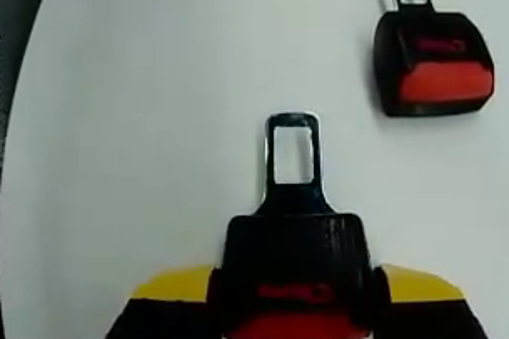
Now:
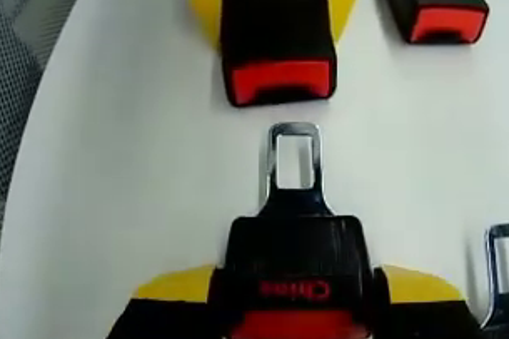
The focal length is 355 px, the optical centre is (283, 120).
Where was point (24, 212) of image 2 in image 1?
[50, 20]
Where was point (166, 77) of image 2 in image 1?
out of view
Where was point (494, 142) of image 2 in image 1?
out of view
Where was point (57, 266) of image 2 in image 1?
[75, 39]
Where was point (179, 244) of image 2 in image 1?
[168, 1]
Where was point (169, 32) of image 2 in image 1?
out of view
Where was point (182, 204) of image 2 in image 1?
out of view
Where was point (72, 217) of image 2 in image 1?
[90, 8]
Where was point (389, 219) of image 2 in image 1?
out of view
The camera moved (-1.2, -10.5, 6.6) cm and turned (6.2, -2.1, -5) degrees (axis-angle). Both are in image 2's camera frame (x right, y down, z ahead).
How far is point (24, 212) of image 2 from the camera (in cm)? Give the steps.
Same point in image 1: (50, 20)
Lens distortion: too large to triangulate
Estimated depth: about 13.9 cm
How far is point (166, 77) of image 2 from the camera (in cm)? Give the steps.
Same point in image 1: out of view, so can't triangulate
Estimated depth: about 18.3 cm
